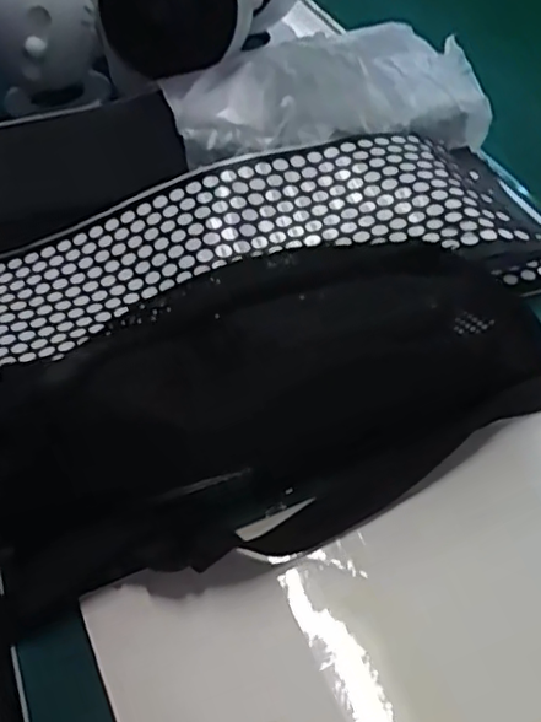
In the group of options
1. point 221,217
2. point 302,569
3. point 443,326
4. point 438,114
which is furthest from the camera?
point 438,114

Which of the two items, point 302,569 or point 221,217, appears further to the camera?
point 221,217

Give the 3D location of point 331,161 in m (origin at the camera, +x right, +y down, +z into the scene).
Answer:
(0.038, -0.122, 0.483)

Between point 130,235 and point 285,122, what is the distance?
127mm

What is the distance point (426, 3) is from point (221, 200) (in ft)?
2.846

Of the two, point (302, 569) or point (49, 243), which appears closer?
point (302, 569)

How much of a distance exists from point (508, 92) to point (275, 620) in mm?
1246

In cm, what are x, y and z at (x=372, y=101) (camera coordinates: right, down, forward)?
(7.0, -17.3, 53.1)

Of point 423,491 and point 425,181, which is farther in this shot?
point 425,181

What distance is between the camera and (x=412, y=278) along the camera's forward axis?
35.4 centimetres

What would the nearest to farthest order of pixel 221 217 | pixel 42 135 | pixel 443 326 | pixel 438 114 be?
pixel 443 326, pixel 221 217, pixel 438 114, pixel 42 135

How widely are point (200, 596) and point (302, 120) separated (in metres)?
0.327

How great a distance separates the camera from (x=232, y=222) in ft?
1.518

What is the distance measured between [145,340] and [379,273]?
0.114 metres

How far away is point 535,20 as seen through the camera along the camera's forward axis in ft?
4.089

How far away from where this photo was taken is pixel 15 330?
1.424ft

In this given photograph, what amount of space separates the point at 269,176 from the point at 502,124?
1047 mm

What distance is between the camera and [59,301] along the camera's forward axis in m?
0.450

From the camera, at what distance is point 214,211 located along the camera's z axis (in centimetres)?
46.4

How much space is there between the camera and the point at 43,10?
1.826 ft

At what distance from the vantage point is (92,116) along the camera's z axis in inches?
22.61

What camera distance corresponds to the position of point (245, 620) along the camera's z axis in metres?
0.308

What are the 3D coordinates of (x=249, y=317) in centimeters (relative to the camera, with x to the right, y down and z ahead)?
(-1.0, -1.8, 33.9)
